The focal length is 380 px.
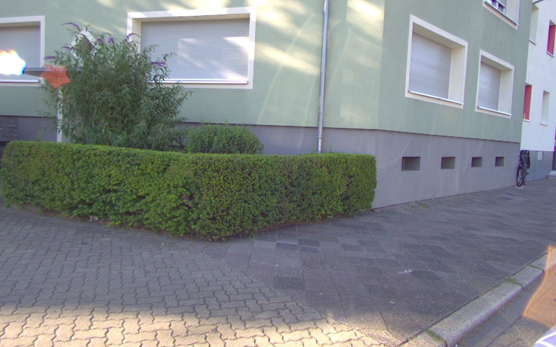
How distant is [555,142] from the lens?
18.9m

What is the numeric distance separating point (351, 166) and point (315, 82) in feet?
6.77

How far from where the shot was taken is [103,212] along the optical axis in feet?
16.9

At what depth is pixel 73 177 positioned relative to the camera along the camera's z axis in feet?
16.7

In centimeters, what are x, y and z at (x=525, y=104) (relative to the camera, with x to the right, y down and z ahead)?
(882, -242, 1424)

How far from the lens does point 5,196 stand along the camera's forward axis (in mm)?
5415

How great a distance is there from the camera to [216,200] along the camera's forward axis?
15.7ft

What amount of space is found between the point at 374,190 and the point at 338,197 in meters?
0.94

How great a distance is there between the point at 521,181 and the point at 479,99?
18.2ft

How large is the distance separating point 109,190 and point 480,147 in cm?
1070

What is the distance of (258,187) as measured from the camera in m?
5.22

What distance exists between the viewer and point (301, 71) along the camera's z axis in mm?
7930

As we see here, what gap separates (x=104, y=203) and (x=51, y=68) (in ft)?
9.34

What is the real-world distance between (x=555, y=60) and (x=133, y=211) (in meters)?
19.7

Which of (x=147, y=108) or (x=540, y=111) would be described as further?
(x=540, y=111)

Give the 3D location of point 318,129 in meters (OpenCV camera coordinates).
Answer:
(0.83, -0.88, 7.90)

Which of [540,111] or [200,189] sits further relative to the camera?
[540,111]

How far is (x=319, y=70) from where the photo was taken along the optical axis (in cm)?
786

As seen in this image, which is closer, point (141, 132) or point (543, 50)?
point (141, 132)

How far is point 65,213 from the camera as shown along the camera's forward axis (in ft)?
17.1

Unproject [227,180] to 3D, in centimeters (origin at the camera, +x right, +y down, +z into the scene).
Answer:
(-65, 9, 484)

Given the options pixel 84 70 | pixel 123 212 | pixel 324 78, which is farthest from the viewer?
pixel 324 78

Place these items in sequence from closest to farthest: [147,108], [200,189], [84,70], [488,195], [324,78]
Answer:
[200,189] < [84,70] < [147,108] < [324,78] < [488,195]
